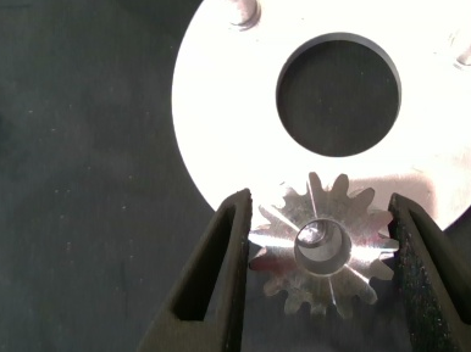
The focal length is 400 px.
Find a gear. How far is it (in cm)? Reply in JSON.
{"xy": [320, 240], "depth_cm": 11.5}
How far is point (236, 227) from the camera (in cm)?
10.0
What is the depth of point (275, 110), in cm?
16.2
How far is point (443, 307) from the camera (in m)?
0.081
